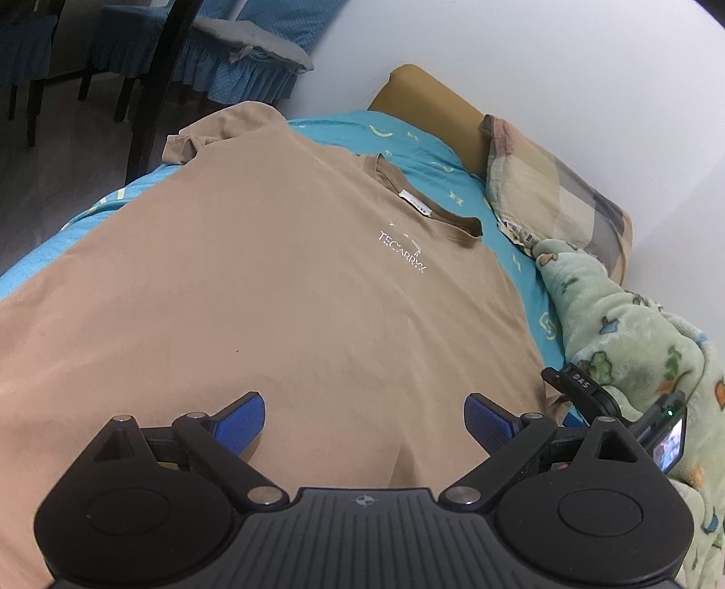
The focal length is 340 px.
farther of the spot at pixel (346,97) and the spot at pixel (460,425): the spot at pixel (346,97)
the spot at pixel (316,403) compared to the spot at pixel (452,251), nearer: the spot at pixel (316,403)
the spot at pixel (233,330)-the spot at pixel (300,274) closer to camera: the spot at pixel (233,330)
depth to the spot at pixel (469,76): 88.0 cm
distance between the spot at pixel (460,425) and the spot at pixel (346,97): 117.4 cm
